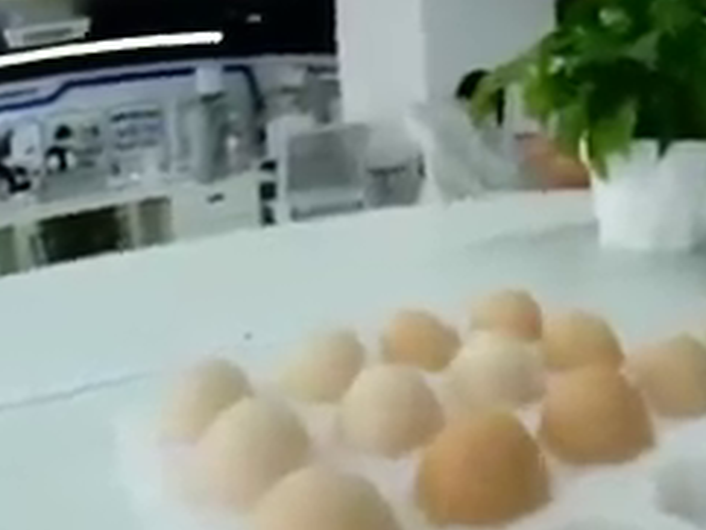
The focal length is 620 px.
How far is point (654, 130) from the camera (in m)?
0.570
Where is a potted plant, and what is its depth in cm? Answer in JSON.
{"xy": [666, 77], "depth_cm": 54.4}
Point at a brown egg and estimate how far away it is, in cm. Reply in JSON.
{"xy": [481, 475], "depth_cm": 17.0}
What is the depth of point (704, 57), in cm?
54.4
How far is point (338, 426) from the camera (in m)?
0.219
